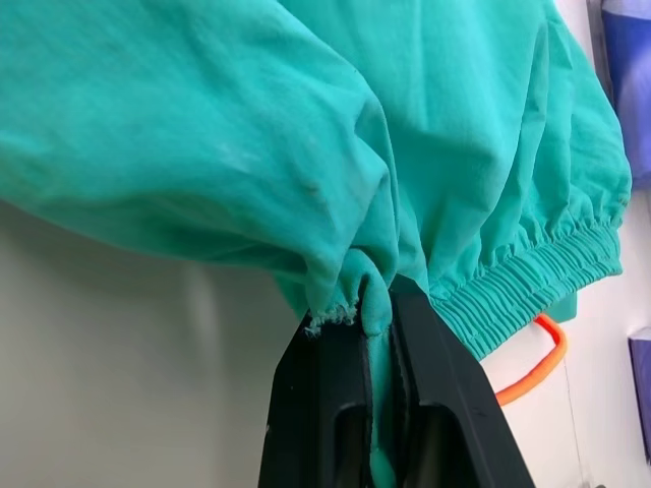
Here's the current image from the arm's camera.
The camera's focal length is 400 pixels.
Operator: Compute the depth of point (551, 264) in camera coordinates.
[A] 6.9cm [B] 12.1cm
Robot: [B]
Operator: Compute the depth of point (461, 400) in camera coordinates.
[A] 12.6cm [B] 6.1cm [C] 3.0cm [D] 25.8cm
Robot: [B]
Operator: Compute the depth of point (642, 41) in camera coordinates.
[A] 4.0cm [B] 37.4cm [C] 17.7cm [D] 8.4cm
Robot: [B]
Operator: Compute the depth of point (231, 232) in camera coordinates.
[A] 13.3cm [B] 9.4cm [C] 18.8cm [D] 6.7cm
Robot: [D]
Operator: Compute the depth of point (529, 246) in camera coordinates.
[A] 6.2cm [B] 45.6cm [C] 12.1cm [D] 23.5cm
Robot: [C]
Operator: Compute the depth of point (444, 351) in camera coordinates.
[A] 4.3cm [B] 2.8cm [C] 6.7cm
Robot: [C]
